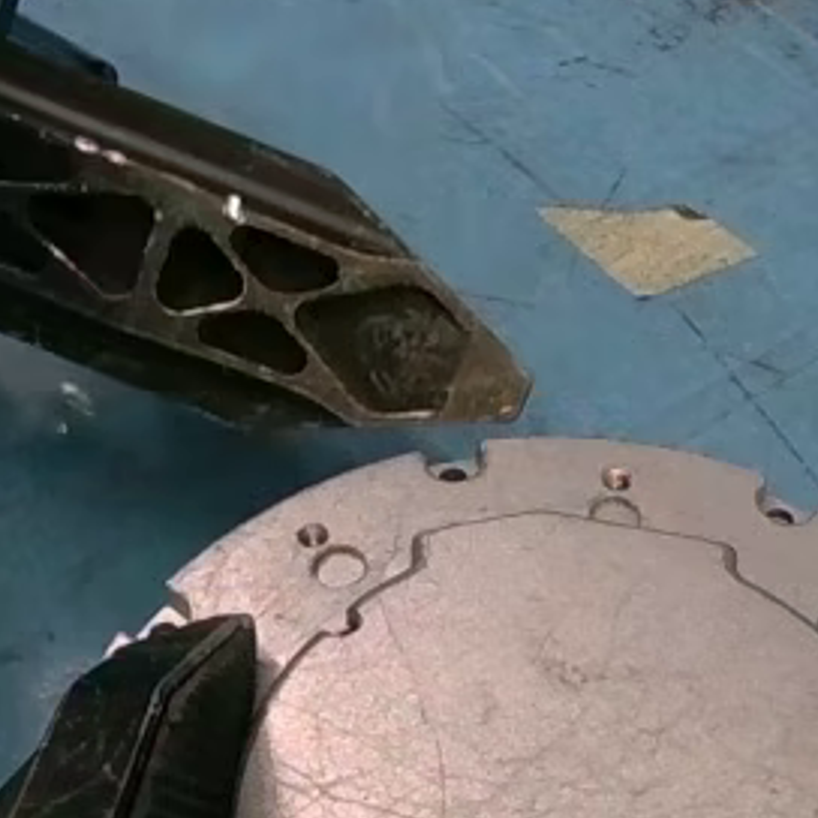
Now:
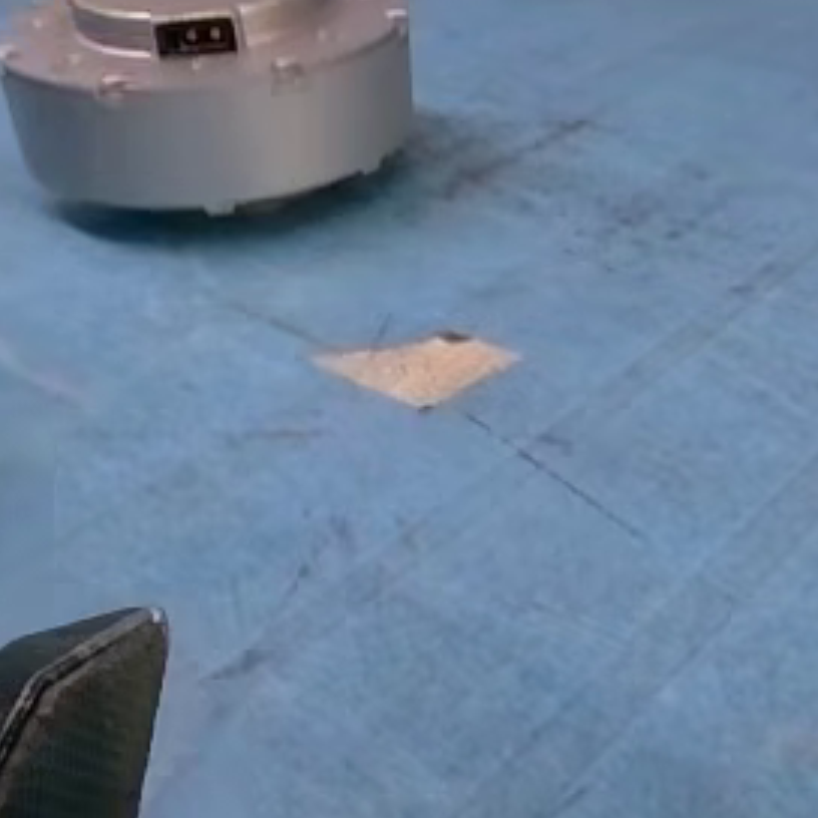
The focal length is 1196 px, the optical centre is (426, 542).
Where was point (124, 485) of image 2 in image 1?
hidden
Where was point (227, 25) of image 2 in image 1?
out of view
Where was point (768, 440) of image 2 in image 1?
out of view
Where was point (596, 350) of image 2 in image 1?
out of view
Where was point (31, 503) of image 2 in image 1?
hidden
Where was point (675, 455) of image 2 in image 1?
out of view
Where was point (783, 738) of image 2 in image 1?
out of view
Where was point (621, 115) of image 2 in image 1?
out of view
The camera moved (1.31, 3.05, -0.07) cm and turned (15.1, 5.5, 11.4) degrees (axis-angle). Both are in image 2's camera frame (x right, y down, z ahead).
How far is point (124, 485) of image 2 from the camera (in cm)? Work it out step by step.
Same point in image 1: hidden, so can't triangulate
Depth by eye ≈ 18.8 cm
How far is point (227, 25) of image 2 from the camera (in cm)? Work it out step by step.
Same point in image 1: out of view, so can't triangulate
Depth by eye ≈ 24.4 cm
